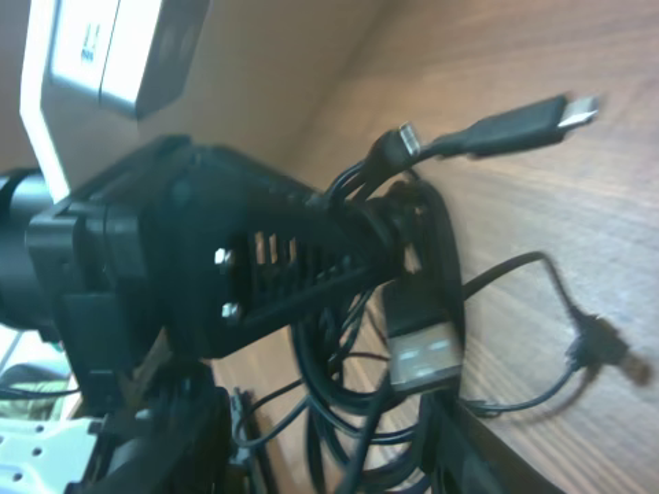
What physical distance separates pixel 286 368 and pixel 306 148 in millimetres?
433

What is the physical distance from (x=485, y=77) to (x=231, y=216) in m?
0.42

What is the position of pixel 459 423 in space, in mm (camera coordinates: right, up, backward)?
(22, -29, -74)

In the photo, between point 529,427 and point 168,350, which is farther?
point 529,427

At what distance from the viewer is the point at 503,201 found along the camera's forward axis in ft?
1.21

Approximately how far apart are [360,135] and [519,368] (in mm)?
446

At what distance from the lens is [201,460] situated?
0.07m

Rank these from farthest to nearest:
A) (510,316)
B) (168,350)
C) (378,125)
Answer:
1. (378,125)
2. (510,316)
3. (168,350)

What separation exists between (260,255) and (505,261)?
24.6 centimetres

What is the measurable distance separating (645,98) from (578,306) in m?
0.16

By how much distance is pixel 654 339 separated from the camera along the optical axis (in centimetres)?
23.4

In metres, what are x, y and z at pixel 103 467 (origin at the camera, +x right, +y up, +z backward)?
(-0.166, -0.162, -0.325)

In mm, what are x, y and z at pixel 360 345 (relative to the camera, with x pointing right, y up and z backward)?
(30, -94, -426)

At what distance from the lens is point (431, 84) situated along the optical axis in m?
0.56

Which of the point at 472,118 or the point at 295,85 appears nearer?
the point at 472,118

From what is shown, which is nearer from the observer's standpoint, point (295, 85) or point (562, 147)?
point (562, 147)

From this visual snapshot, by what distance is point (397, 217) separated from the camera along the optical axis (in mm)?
160

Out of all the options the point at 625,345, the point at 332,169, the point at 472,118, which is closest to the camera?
the point at 625,345

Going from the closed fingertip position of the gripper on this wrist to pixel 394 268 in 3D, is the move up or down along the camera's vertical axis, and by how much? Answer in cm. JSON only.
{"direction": "up", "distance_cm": 2.7}

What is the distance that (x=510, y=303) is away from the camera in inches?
12.44

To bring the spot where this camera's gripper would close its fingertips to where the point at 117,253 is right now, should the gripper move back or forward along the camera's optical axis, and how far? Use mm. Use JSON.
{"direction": "forward", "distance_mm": 19}

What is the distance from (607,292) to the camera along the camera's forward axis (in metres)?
0.27

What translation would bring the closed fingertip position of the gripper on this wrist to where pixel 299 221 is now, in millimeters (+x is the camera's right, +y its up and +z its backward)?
(-10, 43, -49)

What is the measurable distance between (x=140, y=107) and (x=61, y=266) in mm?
51

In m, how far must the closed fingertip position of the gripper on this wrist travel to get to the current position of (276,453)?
0.40

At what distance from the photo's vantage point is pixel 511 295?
31.8cm

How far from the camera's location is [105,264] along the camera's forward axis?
0.374 ft
